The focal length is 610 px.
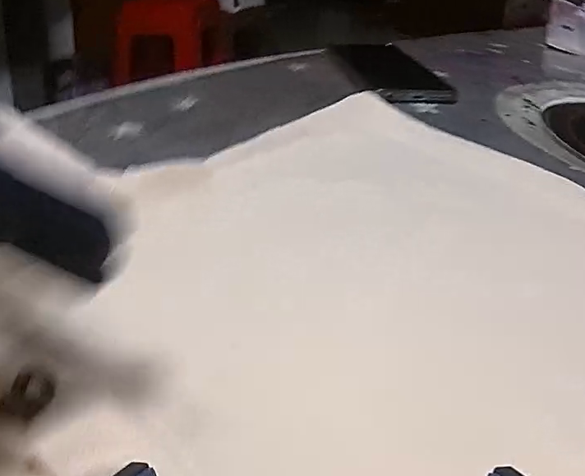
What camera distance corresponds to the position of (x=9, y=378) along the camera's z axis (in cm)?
17.5

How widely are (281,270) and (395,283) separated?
4.7 cm

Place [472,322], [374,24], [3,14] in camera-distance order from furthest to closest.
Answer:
[374,24] > [3,14] > [472,322]

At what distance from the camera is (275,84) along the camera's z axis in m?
0.507

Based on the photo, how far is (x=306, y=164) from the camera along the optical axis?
1.120ft

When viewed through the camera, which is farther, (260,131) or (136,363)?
(260,131)

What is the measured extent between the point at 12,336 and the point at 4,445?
0.149ft

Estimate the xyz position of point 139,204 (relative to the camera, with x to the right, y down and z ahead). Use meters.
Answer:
(-0.071, -0.017, 0.279)

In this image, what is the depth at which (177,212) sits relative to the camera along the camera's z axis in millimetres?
281

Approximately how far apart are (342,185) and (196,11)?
5.948 ft

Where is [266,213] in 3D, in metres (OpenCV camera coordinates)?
(-0.012, -0.012, 0.289)

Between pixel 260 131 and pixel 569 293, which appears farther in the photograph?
pixel 260 131

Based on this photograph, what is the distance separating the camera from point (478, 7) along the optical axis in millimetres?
3938

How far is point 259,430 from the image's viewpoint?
0.176 meters

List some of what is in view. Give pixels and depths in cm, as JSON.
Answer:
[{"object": "cream garment", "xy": [403, 284], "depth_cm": 24.3}, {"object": "dark phone", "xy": [394, 75], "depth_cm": 51.3}]

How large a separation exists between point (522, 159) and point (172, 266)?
261 mm

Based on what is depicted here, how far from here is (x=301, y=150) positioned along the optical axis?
0.358 meters

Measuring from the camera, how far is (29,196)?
0.452 ft
